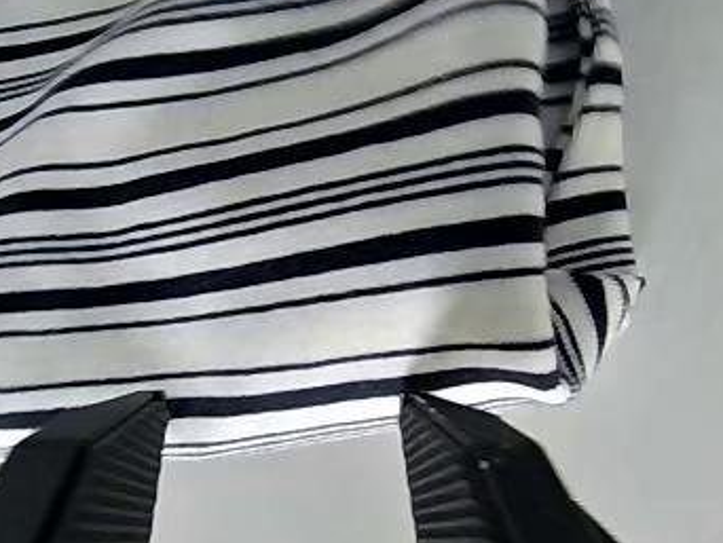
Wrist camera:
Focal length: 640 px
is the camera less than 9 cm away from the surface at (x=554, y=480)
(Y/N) Y
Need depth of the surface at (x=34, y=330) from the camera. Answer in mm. 119 mm
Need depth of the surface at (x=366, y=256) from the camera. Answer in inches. 4.4 in
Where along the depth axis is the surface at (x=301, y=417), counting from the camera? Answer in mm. 111 mm
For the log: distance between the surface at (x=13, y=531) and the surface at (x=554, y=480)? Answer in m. 0.054 m
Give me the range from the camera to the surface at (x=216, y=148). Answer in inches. 4.8 in
